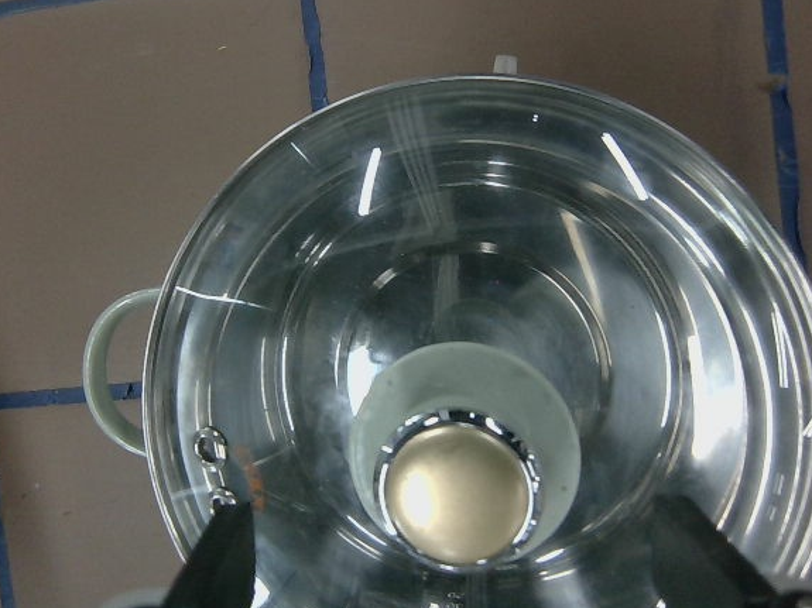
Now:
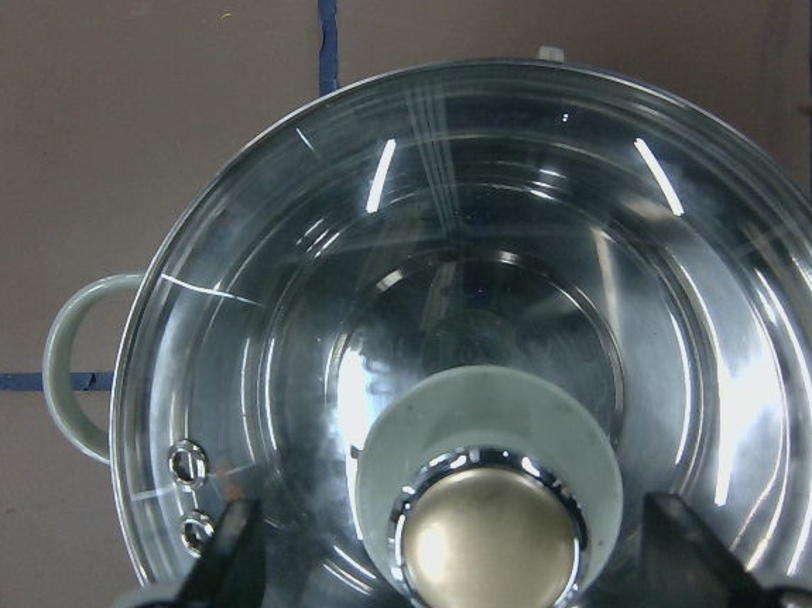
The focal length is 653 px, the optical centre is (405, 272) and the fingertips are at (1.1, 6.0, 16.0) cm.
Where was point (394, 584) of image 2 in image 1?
[391, 538]
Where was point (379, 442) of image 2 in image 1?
[366, 413]
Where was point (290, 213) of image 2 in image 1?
[287, 223]
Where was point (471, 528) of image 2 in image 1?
[440, 476]
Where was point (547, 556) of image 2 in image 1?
[507, 498]
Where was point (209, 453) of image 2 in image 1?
[231, 440]
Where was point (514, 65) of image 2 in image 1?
[477, 79]
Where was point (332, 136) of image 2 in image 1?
[319, 150]
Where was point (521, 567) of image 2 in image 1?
[485, 508]
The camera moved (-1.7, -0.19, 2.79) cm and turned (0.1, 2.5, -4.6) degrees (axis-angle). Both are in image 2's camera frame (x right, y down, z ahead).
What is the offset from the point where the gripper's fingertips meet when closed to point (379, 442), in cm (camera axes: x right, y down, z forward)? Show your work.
Same point in image 1: (366, 413)
Lens distortion: small
With the camera's turn undone = (366, 413) rotated by (-0.1, -2.5, 4.6) degrees = (326, 410)
Shift in x = 326 − 379 = -53 px
Pixels from centre = 326 − 405 = -79 px
Depth = (focal length × move right − pixels from centre × move ahead) / shift = (653 × (-1.7) − (-79) × 2.79) / (-53) = (-1110.1 − (-220.41)) / (-53) = -889.69 / (-53) = 16.8 cm
Right of the camera = (x − centre x) × depth / focal length = (379 − 405) × 16.8 / 653 = -0.7 cm
Down from the camera = (y − centre y) × depth / focal length = (442 − 272) × 16.8 / 653 = 4.4 cm
From the fingertips = (right, down, depth) − fingertips = (-0.7, 4.4, 16.8) − (1.1, 6.0, 16.0) = (-1.8, -1.6, 0.8) cm
Between the fingers? maybe
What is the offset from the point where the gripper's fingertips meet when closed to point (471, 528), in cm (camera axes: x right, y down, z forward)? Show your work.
Same point in image 1: (440, 476)
Lens distortion: small
With the camera's turn undone = (440, 476) rotated by (-0.1, -2.5, 4.6) degrees = (395, 478)
Shift in x = 395 − 471 = -76 px
Pixels from centre = 395 − 405 = -10 px
Depth = (focal length × move right − pixels from centre × move ahead) / shift = (653 × (-1.7) − (-10) × 2.79) / (-76) = (-1110.1 − (-27.9)) / (-76) = -1082.2 / (-76) = 14.2 cm
Right of the camera = (x − centre x) × depth / focal length = (471 − 405) × 14.2 / 653 = 1.4 cm
Down from the camera = (y − centre y) × depth / focal length = (528 − 272) × 14.2 / 653 = 5.6 cm
From the fingertips = (right, down, depth) − fingertips = (1.4, 5.6, 14.2) − (1.1, 6.0, 16.0) = (0.3, -0.4, -1.8) cm
Between the fingers? yes
